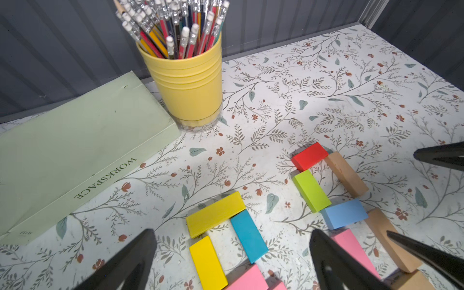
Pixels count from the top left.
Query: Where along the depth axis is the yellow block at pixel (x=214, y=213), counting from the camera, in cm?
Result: Roughly 24.8 centimeters.
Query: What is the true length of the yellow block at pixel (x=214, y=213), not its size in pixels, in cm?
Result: It measures roughly 8.9 centimeters.
